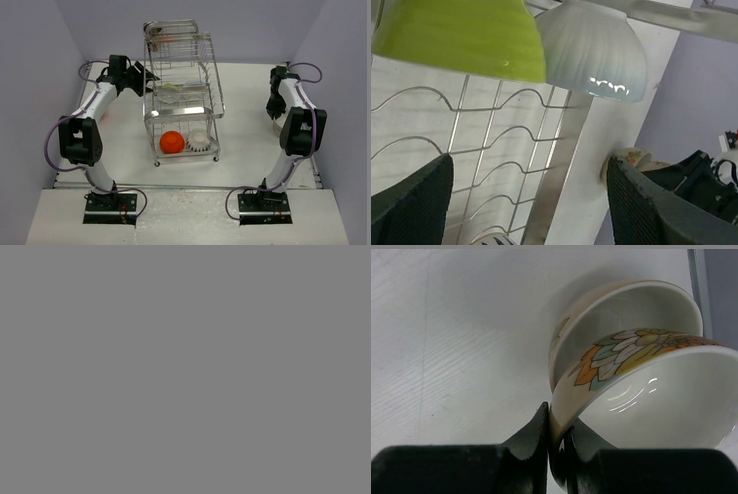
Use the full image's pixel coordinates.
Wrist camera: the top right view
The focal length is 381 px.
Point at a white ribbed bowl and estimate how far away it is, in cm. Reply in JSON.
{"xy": [591, 52], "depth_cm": 27.5}
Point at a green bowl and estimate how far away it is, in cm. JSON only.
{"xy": [462, 30], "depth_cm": 19.0}
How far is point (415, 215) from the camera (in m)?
0.106
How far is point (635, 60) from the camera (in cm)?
29.2
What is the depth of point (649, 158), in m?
0.714
